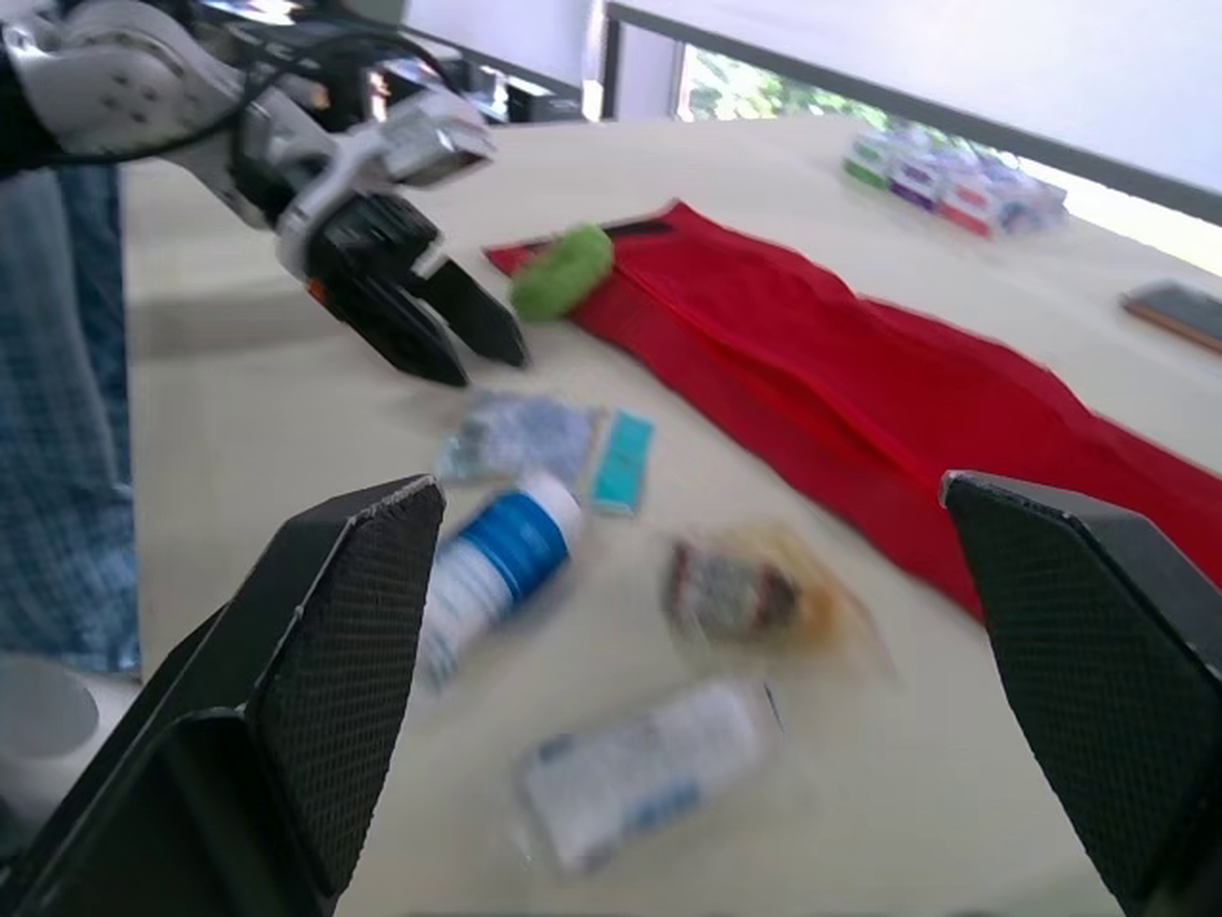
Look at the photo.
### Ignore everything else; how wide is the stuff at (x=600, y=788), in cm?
3.0 cm

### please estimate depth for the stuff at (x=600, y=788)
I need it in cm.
20.6 cm

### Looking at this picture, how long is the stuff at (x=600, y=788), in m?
0.082 m

